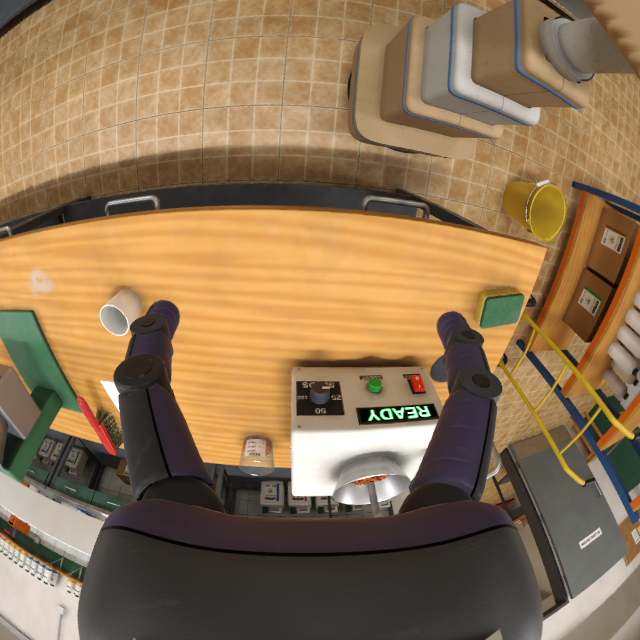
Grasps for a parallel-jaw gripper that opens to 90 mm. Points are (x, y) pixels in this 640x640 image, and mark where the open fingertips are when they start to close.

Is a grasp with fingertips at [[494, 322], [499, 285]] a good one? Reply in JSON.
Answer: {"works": true}

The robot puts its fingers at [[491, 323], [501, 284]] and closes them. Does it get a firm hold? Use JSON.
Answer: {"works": true}

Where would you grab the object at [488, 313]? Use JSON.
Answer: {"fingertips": [[475, 325], [496, 285]]}

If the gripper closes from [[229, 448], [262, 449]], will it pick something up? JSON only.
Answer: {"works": false, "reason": "finger_hits_object"}

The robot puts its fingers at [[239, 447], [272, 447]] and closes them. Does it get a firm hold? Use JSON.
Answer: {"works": true}

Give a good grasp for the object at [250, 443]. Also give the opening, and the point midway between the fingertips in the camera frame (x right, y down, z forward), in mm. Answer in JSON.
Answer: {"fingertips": [[237, 443], [272, 449]], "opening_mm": 85, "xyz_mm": [-153, 300, 616]}

